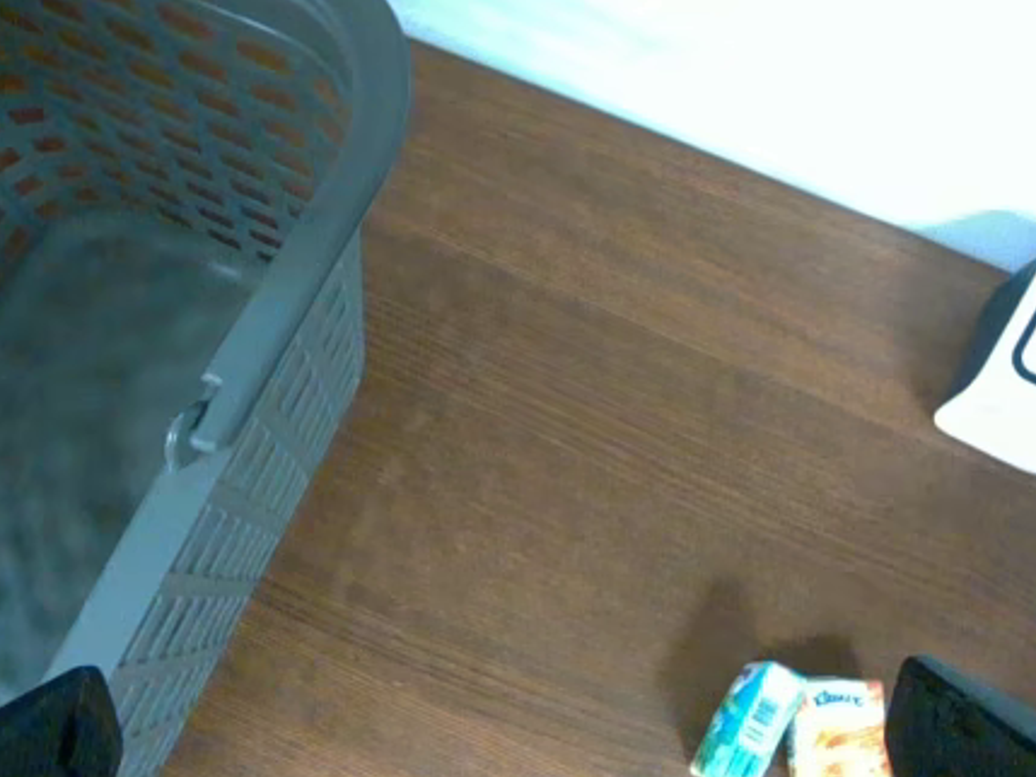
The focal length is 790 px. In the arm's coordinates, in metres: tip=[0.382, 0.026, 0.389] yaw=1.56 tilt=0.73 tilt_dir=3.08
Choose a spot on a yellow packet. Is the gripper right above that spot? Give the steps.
Yellow packet: pixel (841, 775)
Spot straight below the gripper: (475, 661)
Offset right in the image ≈ 0.213 m
Offset up in the image ≈ -0.061 m
Image right, in the arm's axes = (cos(yaw), sin(yaw)) = (cos(1.56), sin(1.56)) = (0.011, 1.000)
Image up, in the arm's axes = (-sin(yaw), cos(yaw)) = (-1.000, 0.011)
Move = offset right × image right + offset up × image up = 0.213 × (0.011, 1.000) + (-0.061) × (-1.000, 0.011) = (0.063, 0.212) m
Target = tip + move = (0.382, 0.026) + (0.063, 0.212) = (0.445, 0.238) m
Distance to move = √(0.063² + 0.212²) = 0.221 m
Lined up (within 0.02 m)? 0.221 ≥ 0.02, so no
